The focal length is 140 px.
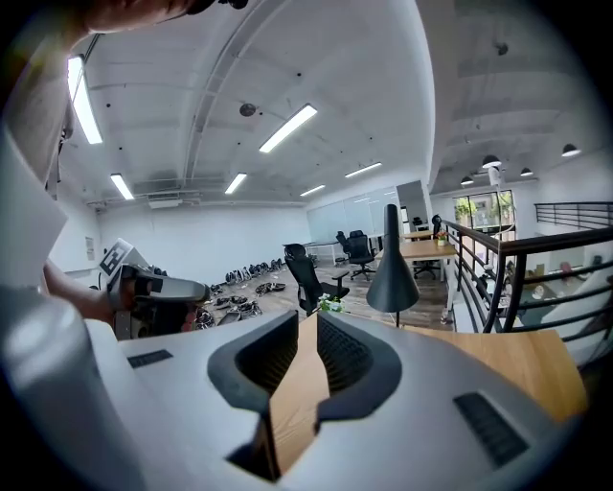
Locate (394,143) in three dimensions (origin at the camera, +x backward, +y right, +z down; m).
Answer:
(-3.605, 2.741, -3.111)

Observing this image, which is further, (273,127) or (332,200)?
(332,200)

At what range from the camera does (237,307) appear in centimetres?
244.9

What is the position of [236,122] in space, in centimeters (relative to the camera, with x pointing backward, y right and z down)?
(-215.0, -138.0, -232.9)

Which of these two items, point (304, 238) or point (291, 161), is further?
point (304, 238)

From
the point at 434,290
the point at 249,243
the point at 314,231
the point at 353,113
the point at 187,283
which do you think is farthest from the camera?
the point at 314,231

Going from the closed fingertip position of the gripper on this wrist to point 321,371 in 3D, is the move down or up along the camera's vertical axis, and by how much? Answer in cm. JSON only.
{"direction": "down", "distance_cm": 40.4}

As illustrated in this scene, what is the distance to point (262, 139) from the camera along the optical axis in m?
2.938

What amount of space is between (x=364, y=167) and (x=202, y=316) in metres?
5.480

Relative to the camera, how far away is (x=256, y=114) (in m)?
2.111

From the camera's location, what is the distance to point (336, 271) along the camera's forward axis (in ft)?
13.151

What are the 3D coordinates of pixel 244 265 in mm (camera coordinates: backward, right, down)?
(-4976, -2277, 842)

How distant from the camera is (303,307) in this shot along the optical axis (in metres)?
1.628

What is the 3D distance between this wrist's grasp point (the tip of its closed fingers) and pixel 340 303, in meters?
0.550

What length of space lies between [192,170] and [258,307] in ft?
12.209

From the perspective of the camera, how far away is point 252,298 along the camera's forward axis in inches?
121.07

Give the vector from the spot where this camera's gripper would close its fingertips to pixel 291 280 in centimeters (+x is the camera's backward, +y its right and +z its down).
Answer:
(-385.3, -42.9, 102.9)

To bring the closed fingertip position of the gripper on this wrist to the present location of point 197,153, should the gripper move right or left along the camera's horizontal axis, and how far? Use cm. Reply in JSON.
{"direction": "left", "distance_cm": 233.8}

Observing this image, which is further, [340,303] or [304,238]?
[304,238]

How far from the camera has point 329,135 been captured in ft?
10.613

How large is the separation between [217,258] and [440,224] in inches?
237.25

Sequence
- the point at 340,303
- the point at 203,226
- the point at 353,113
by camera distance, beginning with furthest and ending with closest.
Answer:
the point at 203,226, the point at 353,113, the point at 340,303

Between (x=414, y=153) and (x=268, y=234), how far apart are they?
5968 mm

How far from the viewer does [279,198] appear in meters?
5.788

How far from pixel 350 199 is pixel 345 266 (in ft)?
8.847

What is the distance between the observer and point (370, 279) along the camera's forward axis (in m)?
2.889

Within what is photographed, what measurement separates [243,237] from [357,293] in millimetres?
4368
